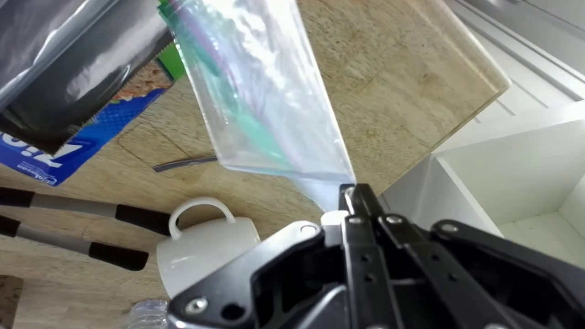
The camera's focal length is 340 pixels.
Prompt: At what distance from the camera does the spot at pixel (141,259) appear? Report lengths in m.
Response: 0.450 metres

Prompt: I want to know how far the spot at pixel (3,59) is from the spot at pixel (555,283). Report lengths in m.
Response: 0.270 metres

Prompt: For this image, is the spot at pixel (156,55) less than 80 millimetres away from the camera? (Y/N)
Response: N

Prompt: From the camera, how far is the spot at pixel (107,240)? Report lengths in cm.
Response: 42.8 centimetres

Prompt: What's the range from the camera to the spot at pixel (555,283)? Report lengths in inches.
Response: 3.7 inches

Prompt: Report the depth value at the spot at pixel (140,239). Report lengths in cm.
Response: 44.0 centimetres

